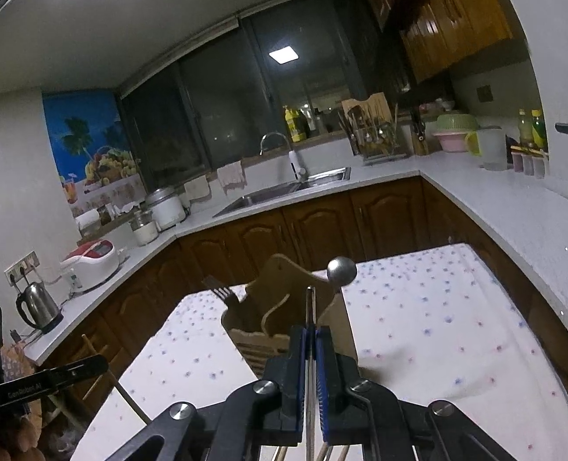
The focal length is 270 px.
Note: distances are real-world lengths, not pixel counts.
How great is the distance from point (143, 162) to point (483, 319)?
8.737 feet

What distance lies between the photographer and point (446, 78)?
1462 mm

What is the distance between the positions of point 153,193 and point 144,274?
76.2cm

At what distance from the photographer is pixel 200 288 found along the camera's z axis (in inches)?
66.84

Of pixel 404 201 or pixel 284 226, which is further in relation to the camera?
pixel 284 226

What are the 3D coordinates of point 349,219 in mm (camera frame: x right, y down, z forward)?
(322, -57, 1310)

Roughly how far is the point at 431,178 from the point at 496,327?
0.780m

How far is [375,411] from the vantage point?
0.057m

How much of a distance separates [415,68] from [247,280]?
1.725 m

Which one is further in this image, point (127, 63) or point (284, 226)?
point (127, 63)

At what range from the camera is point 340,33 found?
1.558m

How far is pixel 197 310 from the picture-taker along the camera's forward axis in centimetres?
66.7

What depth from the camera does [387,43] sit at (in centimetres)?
150.6

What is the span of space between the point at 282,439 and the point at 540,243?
0.545 meters

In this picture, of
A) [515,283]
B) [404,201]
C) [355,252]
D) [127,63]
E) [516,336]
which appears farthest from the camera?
[127,63]

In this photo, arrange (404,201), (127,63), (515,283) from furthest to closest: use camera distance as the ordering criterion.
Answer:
(127,63) > (404,201) > (515,283)

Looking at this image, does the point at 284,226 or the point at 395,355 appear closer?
the point at 395,355

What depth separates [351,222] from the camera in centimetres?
131.5

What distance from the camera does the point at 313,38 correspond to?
1.636 meters

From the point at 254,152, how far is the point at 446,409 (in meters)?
2.102

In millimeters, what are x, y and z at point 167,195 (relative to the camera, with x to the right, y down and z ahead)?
(-847, -268, 1833)

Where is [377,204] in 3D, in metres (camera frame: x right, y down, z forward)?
(0.447, -0.134, 1.246)

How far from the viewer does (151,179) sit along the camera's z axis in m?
2.313
